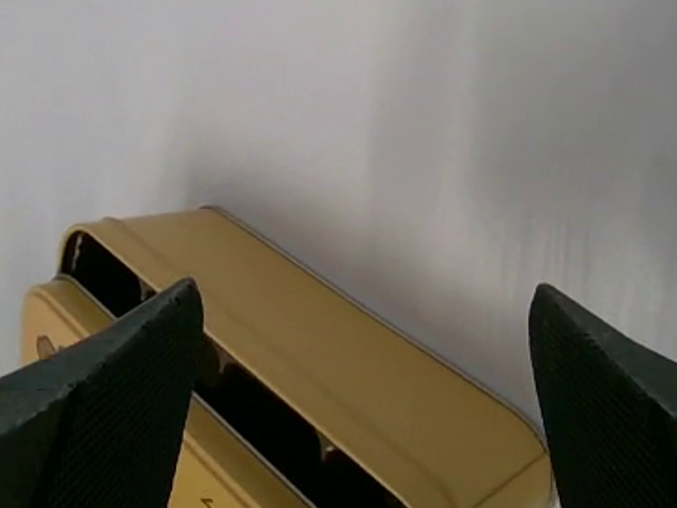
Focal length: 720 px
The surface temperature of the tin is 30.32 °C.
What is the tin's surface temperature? The tin's surface temperature is 30.32 °C.
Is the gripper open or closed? The gripper is open, with a wide gap between its fingers.
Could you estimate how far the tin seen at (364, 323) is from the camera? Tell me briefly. Approximately 23.3 cm.
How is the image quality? Dim and slightly blurry.
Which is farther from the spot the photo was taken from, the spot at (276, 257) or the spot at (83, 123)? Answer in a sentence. My answer is the spot at (83, 123).
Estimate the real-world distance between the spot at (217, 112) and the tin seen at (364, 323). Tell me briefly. Straight line: 10.8 cm.
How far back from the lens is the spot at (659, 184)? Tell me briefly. Close to 17.2 cm.
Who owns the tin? I can't tell from the photo who owns the tin.
